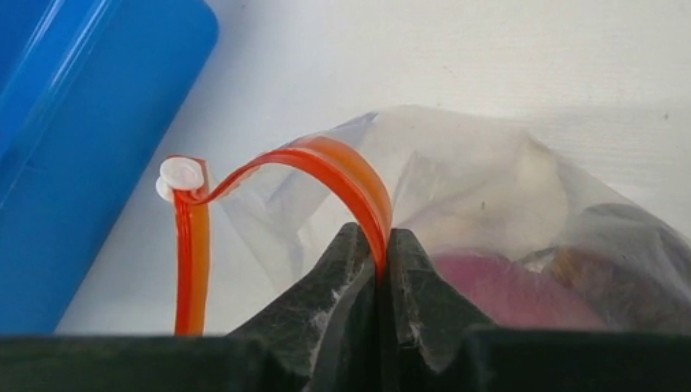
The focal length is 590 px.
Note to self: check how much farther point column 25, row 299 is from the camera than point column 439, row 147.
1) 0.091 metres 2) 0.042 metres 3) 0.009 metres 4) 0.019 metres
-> 1
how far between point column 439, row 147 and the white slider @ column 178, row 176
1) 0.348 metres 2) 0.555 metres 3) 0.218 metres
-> 3
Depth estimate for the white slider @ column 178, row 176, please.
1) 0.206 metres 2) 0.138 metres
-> 1
